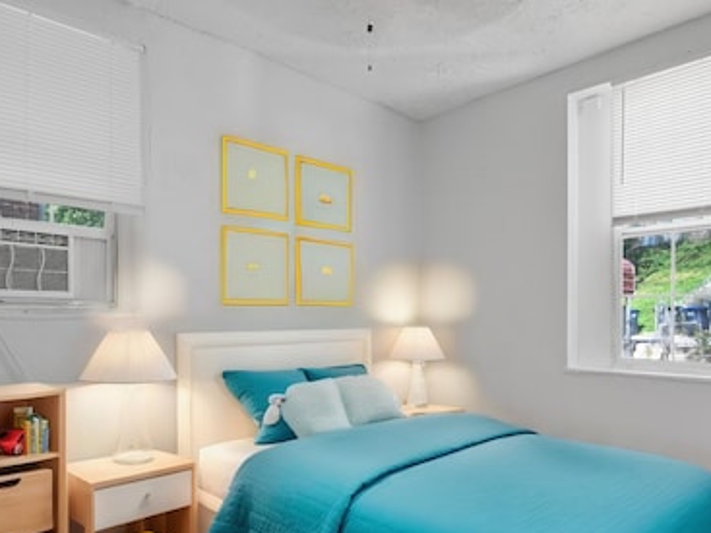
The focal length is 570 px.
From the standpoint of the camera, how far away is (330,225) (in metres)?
3.88

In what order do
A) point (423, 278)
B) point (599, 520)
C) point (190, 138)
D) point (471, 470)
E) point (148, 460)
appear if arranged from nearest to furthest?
point (599, 520), point (471, 470), point (148, 460), point (190, 138), point (423, 278)

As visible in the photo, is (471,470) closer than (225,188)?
Yes

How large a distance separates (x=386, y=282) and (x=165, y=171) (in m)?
1.74

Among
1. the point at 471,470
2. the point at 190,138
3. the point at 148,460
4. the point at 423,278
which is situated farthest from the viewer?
the point at 423,278

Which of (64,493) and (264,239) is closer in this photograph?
(64,493)

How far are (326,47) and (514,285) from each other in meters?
1.90

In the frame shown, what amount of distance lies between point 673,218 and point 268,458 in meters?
2.57

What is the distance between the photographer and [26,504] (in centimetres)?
225

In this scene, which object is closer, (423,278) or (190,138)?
(190,138)

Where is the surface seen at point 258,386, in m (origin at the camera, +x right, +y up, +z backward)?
(-0.50, -0.64, -3.00)

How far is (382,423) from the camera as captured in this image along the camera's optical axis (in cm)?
285

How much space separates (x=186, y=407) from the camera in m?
2.99

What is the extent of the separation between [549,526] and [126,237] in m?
2.41

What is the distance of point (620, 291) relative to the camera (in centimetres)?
333

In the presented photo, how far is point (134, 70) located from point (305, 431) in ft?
6.64

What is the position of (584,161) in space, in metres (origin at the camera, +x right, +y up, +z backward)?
(1.46, 0.66, -3.55)

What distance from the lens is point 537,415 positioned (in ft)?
11.7

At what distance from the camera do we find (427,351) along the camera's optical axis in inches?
155

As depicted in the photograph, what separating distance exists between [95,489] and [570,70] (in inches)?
135

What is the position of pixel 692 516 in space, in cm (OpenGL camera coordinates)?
(115, -85, -175)

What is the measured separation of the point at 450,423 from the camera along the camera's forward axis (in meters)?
2.79

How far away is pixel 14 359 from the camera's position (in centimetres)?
260
